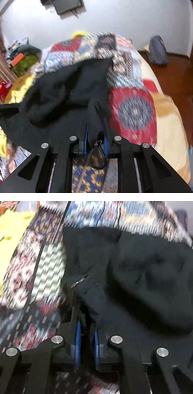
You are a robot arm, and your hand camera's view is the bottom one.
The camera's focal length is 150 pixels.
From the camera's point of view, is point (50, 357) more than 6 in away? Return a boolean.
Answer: false
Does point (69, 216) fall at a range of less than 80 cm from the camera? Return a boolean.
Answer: true
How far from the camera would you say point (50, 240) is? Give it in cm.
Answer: ~40.5 cm
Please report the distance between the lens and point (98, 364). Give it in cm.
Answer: ~7.5 cm
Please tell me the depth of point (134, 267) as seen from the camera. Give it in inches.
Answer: ~10.2 in
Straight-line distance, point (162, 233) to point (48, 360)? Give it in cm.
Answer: ~59.1 cm
